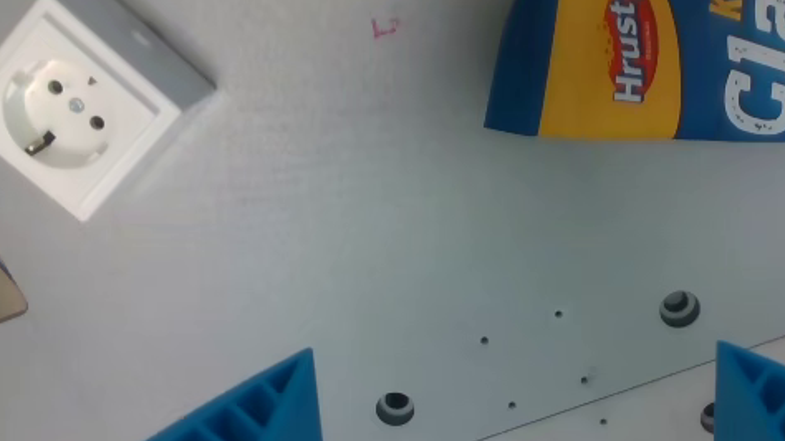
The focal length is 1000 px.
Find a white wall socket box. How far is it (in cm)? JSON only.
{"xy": [80, 88], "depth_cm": 37.5}
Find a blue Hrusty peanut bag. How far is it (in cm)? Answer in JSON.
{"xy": [767, 14], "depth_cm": 37.8}
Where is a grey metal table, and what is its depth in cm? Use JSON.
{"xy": [353, 221], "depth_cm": 43.6}
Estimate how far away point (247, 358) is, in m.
0.461
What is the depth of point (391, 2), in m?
0.400
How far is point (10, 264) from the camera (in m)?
0.440
